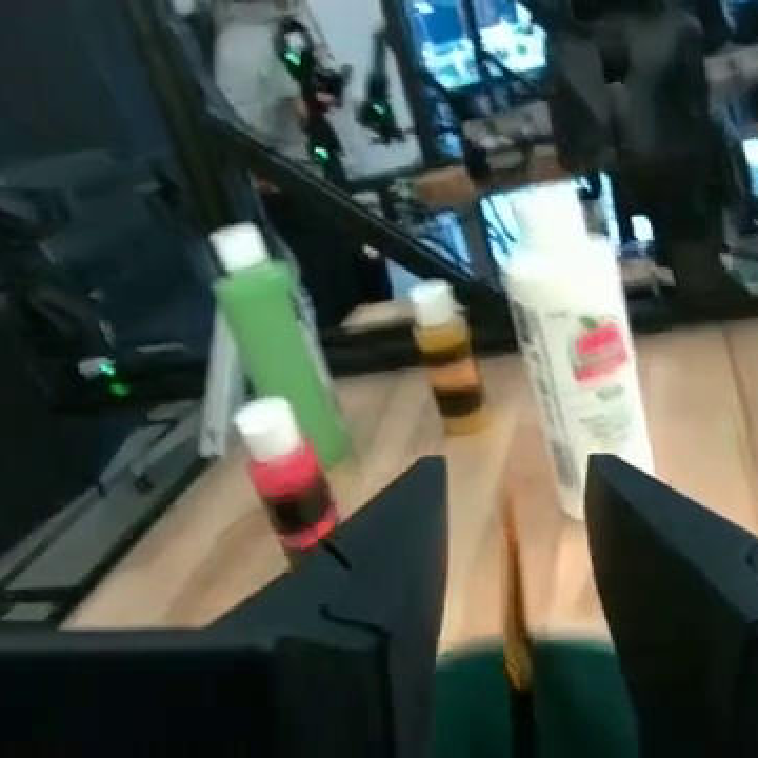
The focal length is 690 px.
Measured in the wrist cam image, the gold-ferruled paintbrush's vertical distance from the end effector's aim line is 37 mm down.
